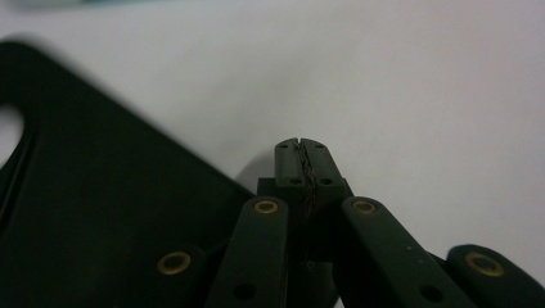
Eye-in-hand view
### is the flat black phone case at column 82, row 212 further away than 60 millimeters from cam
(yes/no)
yes

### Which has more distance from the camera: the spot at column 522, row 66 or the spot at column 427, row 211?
the spot at column 522, row 66

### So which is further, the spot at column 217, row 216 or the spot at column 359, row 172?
the spot at column 359, row 172

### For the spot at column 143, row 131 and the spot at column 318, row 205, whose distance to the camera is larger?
the spot at column 143, row 131

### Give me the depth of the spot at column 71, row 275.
85 millimeters

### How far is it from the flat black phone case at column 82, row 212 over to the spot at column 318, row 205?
76 millimeters

